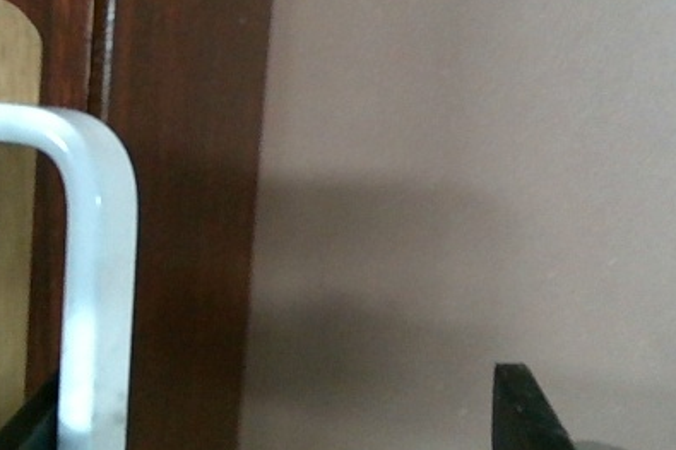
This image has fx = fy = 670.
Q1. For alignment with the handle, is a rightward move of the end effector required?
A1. no

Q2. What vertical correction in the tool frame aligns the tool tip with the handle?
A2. You need 2.5 inches up.

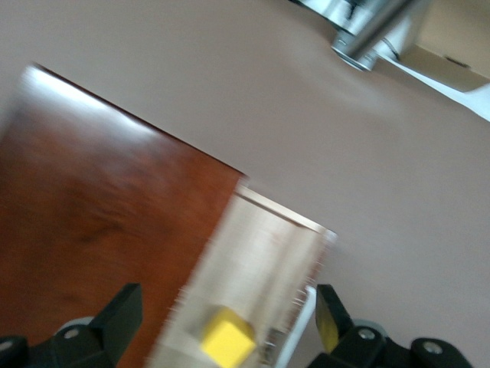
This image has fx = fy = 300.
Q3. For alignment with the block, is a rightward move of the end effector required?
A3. no

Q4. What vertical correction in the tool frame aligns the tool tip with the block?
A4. You need 5.8 inches down.

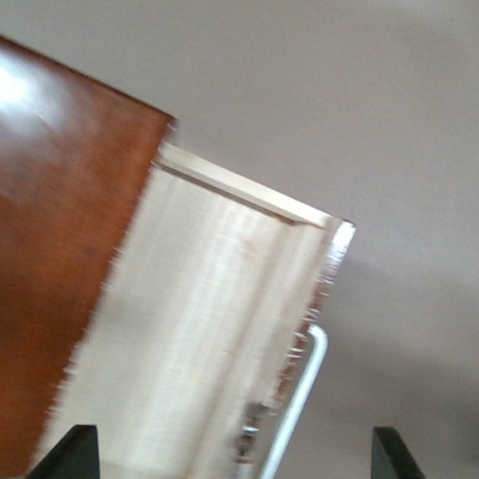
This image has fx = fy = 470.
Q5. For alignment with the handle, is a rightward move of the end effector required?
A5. yes

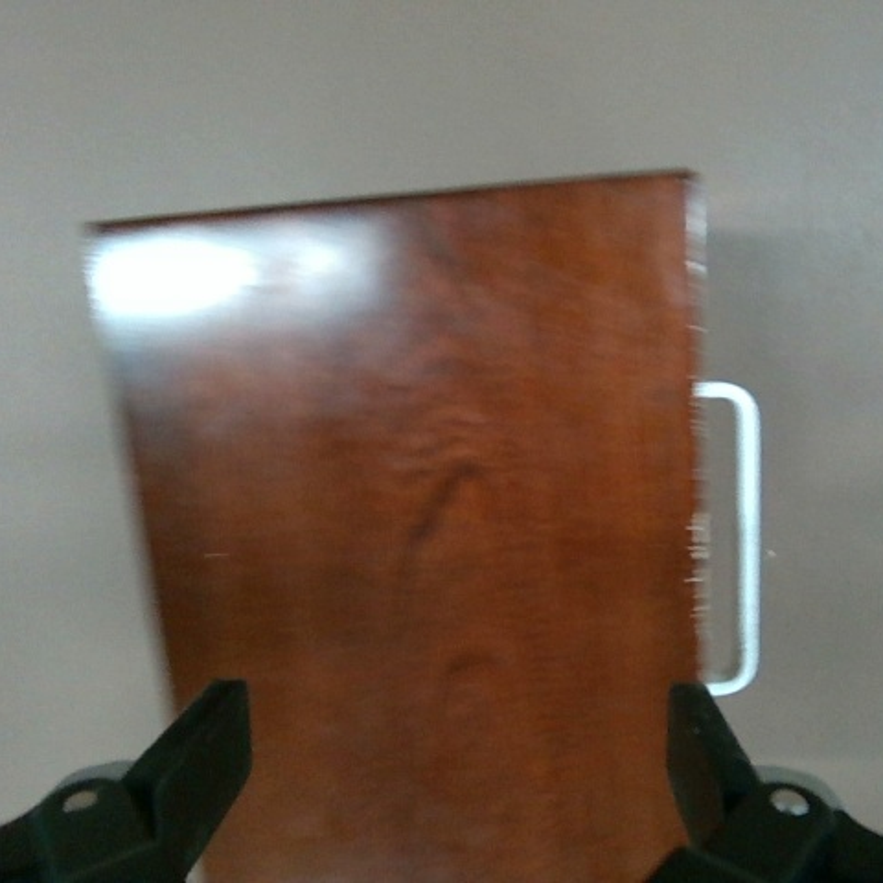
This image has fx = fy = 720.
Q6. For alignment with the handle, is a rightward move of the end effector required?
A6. yes

